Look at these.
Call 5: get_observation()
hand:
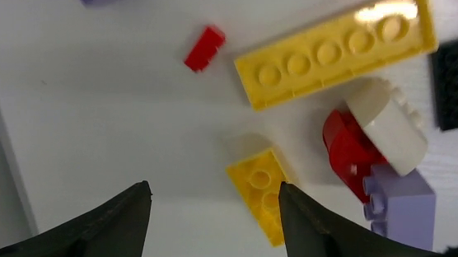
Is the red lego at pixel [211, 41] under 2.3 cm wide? Yes.
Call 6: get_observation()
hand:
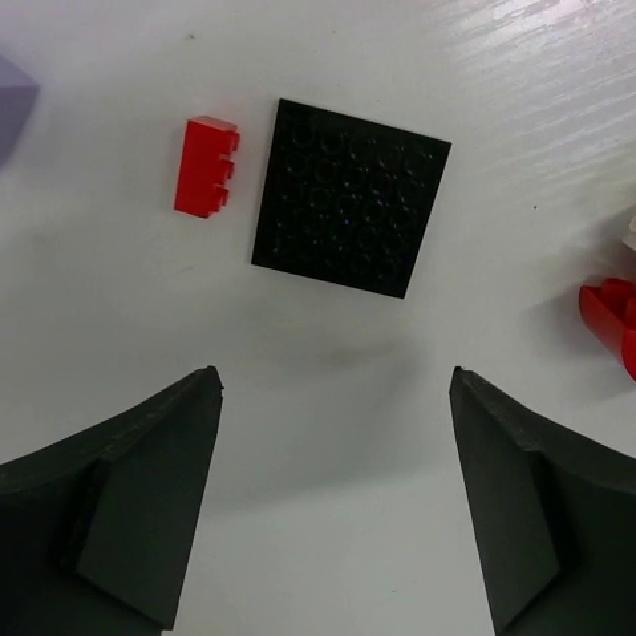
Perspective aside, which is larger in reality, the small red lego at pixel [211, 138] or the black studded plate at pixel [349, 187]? black studded plate
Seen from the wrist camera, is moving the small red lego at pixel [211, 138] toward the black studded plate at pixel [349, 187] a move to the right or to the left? right
